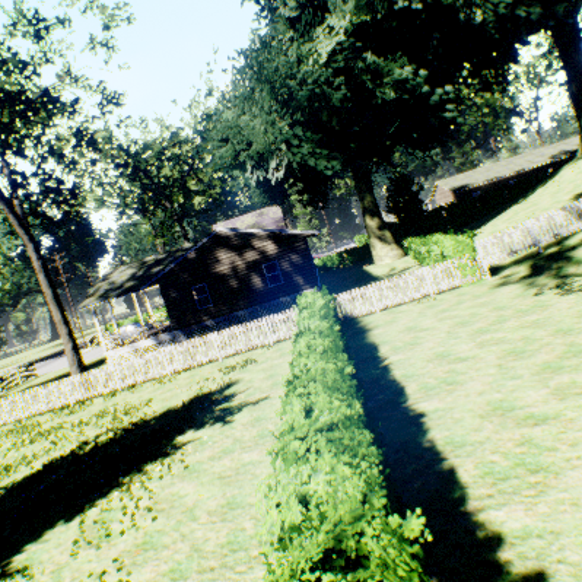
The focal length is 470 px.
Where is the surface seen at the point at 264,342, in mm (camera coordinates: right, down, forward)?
(-1349, 2421, 23343)

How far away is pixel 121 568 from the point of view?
25.4ft

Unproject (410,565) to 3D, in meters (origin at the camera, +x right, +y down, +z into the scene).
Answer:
(0.92, 2.11, 3.92)

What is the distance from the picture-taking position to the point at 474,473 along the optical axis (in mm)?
7381

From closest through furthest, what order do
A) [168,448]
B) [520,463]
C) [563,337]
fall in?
1. [520,463]
2. [563,337]
3. [168,448]

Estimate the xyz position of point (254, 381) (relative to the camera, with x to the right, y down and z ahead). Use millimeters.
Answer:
(-1306, 3061, 16556)

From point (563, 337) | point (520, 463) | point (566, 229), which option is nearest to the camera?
point (520, 463)

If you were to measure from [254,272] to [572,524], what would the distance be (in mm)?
25945

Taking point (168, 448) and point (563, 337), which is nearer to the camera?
point (563, 337)

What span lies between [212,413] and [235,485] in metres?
5.19

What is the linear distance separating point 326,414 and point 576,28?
38.0m

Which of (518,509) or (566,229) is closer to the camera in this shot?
(518,509)

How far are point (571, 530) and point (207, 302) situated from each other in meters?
37.2

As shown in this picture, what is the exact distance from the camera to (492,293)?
60.0 feet

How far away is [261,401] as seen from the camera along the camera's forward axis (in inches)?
552

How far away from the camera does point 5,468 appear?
15313 mm

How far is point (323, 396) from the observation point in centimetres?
711

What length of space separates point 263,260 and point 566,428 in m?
24.1

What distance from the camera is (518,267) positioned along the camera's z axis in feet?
68.5

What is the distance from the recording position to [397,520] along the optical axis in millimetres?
3995

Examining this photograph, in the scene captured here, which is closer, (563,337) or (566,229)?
(563,337)

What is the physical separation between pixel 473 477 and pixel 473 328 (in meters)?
7.99

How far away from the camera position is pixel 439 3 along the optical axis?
27344 mm
